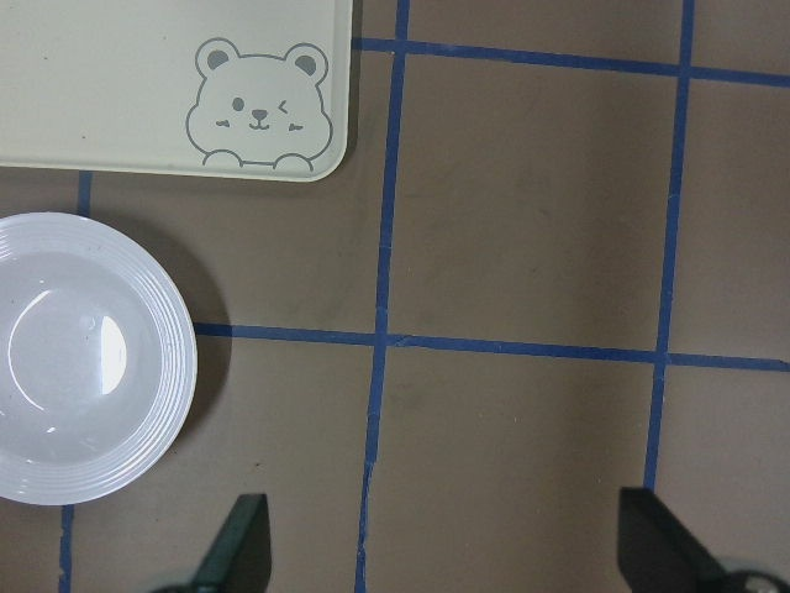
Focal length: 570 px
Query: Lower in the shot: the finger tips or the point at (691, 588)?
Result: The point at (691, 588).
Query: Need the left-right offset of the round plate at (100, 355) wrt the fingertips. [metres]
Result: Left: 0.253 m.
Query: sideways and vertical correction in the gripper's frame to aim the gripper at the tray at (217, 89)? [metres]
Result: Left: 0.158 m, up: 0.196 m.
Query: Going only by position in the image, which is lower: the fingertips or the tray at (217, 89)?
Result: The fingertips.
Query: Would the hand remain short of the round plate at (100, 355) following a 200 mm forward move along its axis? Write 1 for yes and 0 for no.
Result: 1
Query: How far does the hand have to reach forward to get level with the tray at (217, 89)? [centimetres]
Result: 32.0 cm.
